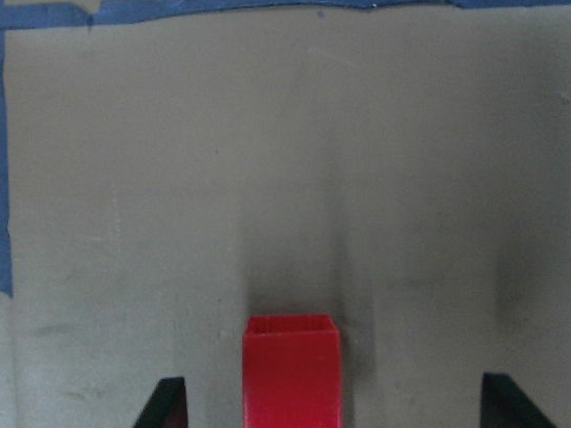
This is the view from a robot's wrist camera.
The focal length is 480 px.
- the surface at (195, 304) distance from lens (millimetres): 185
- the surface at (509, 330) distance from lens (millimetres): 187
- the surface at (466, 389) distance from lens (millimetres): 186
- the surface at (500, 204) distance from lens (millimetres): 189
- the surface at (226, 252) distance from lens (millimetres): 186
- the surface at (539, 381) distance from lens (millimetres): 186
